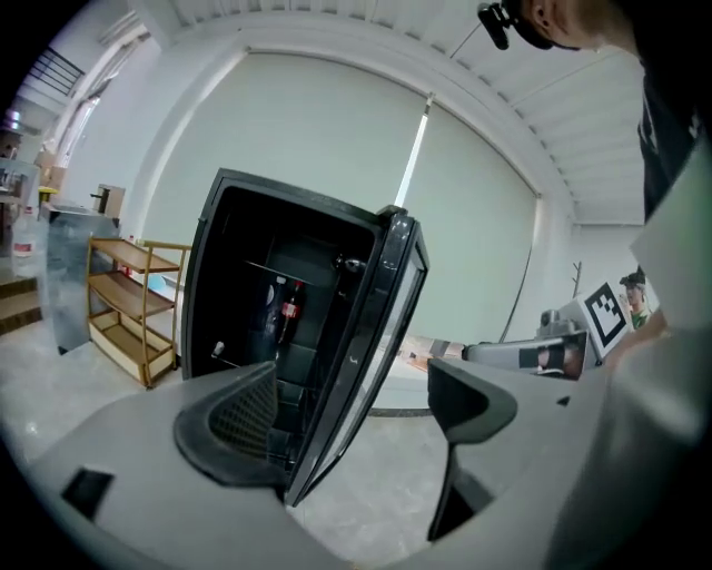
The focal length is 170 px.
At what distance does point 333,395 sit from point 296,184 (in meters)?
1.103

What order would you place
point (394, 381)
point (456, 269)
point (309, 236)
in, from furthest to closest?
point (456, 269) > point (394, 381) > point (309, 236)

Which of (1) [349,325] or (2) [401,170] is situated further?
(2) [401,170]

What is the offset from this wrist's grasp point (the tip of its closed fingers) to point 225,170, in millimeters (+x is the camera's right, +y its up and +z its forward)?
(-269, 279, 139)

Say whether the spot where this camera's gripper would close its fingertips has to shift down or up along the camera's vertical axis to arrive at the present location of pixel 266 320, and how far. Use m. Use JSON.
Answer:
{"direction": "down", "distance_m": 0.079}

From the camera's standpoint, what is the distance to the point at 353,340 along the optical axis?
0.917 ft

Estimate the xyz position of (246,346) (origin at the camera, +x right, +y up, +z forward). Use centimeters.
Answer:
(-42.7, -25.0, 56.8)

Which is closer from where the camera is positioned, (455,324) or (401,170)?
(401,170)

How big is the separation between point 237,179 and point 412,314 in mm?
629

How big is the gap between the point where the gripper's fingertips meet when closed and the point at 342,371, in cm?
20.7

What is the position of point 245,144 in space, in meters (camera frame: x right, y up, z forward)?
(-0.732, 0.928, 0.804)

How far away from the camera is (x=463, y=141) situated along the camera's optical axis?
1.081 metres

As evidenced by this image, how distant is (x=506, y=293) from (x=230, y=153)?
8.918ft

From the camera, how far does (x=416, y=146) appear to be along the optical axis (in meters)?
1.022

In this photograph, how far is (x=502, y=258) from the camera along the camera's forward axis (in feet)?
4.427

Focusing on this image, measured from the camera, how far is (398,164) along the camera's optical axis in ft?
3.363

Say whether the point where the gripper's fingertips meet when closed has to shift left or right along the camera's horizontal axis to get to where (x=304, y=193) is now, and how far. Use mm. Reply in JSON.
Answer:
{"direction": "left", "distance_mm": 101}

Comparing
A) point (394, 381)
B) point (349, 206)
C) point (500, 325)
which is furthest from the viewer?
point (500, 325)

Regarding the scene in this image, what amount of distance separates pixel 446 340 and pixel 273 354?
135.4 cm

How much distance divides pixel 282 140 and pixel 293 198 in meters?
1.041

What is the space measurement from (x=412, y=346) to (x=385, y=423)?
61.0cm

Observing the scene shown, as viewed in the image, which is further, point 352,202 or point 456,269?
point 456,269

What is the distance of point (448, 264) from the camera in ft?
3.969

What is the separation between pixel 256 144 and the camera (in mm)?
822

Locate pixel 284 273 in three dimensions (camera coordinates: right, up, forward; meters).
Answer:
(-0.260, 0.036, 0.587)

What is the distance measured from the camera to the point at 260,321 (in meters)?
0.571

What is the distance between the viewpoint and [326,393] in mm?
309
